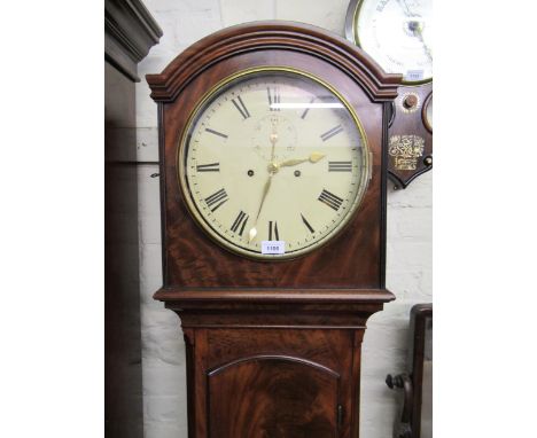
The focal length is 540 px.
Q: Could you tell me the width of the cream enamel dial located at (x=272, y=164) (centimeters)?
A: The true width of the cream enamel dial located at (x=272, y=164) is 33.8 cm.
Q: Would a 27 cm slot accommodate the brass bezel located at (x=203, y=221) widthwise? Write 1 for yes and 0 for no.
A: 0
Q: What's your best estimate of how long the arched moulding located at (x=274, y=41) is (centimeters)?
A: End to end, the arched moulding located at (x=274, y=41) spans about 45.1 cm.
